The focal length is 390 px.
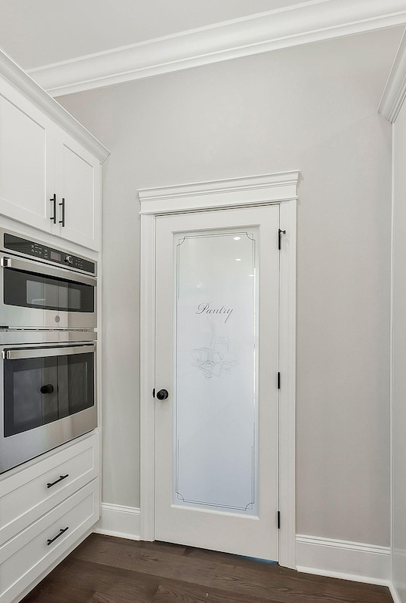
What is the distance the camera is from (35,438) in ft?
5.97

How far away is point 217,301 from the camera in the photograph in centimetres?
223

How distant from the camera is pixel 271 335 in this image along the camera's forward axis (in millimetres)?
2107

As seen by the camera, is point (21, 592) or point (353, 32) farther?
point (353, 32)

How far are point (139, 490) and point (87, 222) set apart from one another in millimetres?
1649

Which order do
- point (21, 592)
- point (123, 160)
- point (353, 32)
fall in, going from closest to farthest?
1. point (21, 592)
2. point (353, 32)
3. point (123, 160)

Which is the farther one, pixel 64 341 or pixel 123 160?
pixel 123 160

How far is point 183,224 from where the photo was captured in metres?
2.31

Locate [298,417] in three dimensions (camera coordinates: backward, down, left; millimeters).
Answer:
(-2048, 631, -520)

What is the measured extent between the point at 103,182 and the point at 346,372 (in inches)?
73.6

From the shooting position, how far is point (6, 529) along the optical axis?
63.8 inches

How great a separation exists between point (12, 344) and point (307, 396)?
4.83 ft

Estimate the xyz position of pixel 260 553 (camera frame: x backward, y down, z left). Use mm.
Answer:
(-2053, 1391, -316)

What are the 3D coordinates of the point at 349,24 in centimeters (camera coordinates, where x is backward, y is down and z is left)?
(-207, -144, -77)

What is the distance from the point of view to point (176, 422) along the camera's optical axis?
7.45 feet

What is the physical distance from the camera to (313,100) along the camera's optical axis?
6.96 ft

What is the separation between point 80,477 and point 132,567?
1.82 feet

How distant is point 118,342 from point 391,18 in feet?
7.55

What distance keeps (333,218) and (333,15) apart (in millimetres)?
1055

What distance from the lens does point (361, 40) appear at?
6.75ft

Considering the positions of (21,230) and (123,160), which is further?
(123,160)

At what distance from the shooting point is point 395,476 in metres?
1.81

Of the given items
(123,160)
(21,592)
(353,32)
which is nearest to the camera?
(21,592)
